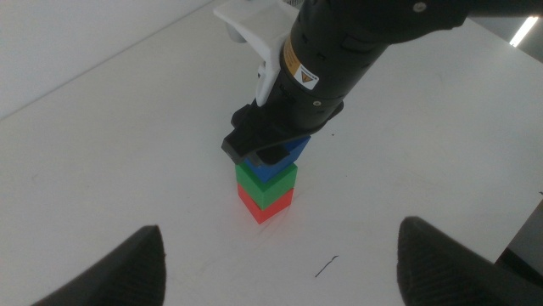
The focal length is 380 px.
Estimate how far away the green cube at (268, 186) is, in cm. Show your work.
Physical size: about 5.9 cm
Edge pixels: (242, 186), (293, 186)
Size in pixels = 293 - 242 = 51 px
Depth = focal length * physical size / size in pixels = 380 * 5.9 / 51 = 44.0 cm
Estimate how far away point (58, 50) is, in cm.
55.5
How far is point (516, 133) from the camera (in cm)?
56.3
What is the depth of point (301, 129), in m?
0.302
